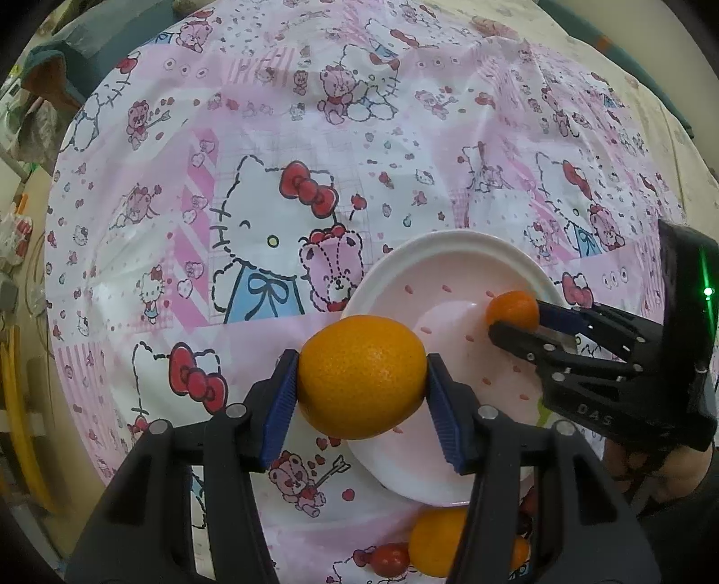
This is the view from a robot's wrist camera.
Query: What is the Euclidean distance between pixel <246, 429> and pixel <141, 207>? Answer in cm. Just the number.
Result: 19.7
Query: Give the depth of pixel <141, 207> relative to the camera. Answer in cm. Just the number.
Result: 16.0
Query: what is distance of pixel <470, 132> to the camera
Answer in cm. Just the number.
Result: 23.1
